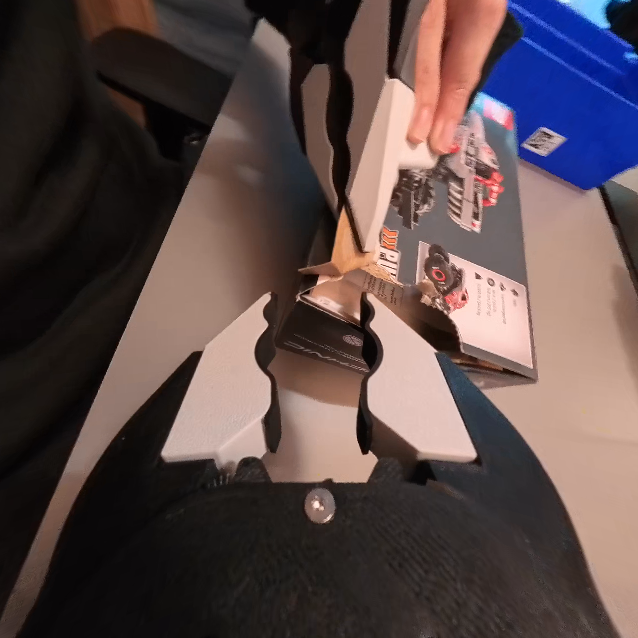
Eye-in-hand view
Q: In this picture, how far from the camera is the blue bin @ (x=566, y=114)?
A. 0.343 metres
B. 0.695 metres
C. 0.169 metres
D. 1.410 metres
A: A
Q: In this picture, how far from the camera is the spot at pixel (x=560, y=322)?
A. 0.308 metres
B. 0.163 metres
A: A
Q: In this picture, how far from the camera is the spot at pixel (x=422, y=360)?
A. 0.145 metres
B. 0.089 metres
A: B
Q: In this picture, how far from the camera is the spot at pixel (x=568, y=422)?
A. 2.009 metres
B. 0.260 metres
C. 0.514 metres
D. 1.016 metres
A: B
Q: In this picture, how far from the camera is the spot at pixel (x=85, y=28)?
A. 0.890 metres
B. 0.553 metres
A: B
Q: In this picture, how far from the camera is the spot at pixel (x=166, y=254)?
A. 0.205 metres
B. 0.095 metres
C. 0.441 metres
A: A
